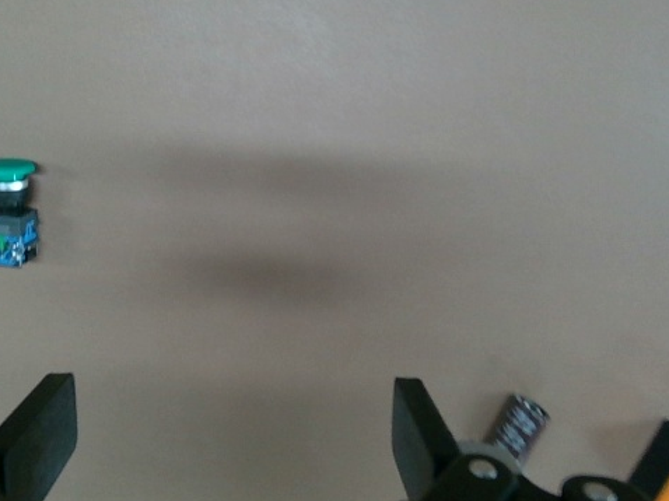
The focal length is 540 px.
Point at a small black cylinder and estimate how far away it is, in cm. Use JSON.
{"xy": [517, 420], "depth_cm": 43.4}
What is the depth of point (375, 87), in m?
0.405
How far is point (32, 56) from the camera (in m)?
0.405
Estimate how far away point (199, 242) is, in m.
0.430
